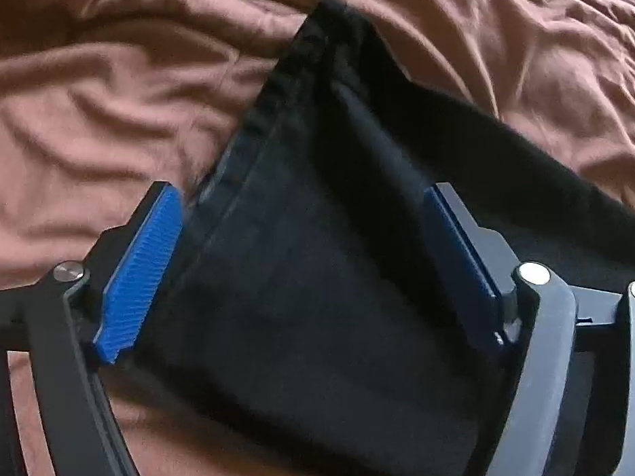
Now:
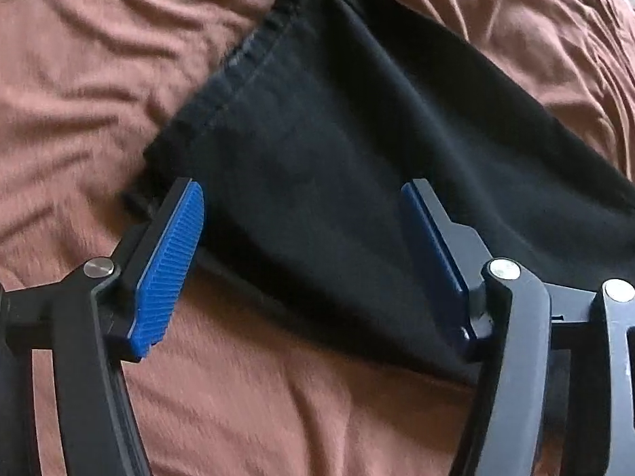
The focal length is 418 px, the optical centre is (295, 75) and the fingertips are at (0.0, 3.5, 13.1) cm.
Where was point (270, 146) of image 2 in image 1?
[253, 295]
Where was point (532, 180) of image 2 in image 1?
[560, 262]
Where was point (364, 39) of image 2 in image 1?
[368, 134]
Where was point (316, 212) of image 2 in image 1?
[310, 361]
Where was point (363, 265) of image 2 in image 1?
[363, 407]
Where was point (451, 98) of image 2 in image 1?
[471, 191]
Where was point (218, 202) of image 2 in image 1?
[199, 367]
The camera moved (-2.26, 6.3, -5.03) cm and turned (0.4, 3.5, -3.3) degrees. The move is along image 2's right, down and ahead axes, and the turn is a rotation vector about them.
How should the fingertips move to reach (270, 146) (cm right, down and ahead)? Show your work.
Match in image 1: (253, 295)
Lens distortion: too large to triangulate
Depth by eye ≈ 23.2 cm
Right of the camera = (x - centre x) * depth / focal length = (270 - 295) * 23.2 / 418 = -1.4 cm
Down from the camera = (y - centre y) * depth / focal length = (146 - 75) * 23.2 / 418 = 3.9 cm
Offset = (right, down, depth) - fingertips = (-1.4, 3.9, 23.2) - (0.0, 3.5, 13.1) = (-1.4, 0.4, 10.1) cm
Is that point where the fingertips would close? no
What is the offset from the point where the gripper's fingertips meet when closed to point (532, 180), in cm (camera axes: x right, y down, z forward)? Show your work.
Match in image 1: (560, 262)
Lens distortion: too large to triangulate
Depth by eye ≈ 28.7 cm
Right of the camera ≈ 18.9 cm
Down from the camera ≈ 8.4 cm
Offset = (right, down, depth) - fingertips = (18.9, 8.4, 28.7) - (0.0, 3.5, 13.1) = (18.9, 4.9, 15.6) cm
Is that point where the fingertips would close? no
